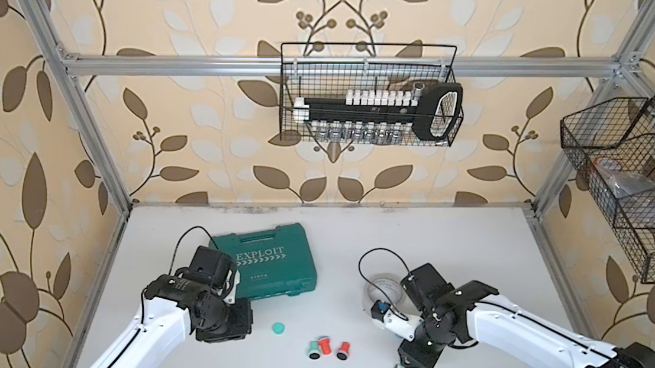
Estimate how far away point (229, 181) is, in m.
1.20
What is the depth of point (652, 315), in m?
0.89
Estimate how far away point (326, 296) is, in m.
1.03
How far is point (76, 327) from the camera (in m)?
1.04
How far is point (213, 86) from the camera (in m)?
0.99
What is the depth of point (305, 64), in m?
0.91
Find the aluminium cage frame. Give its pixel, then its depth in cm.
(616, 67), 91.8 cm
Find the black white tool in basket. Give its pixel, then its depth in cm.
(434, 112), 85.0 cm
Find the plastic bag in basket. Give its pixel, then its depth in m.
(643, 202), 0.715 m
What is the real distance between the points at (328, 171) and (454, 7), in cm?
47.9
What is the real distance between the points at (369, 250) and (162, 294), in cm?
35.9
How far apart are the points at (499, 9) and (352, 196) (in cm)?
55.8
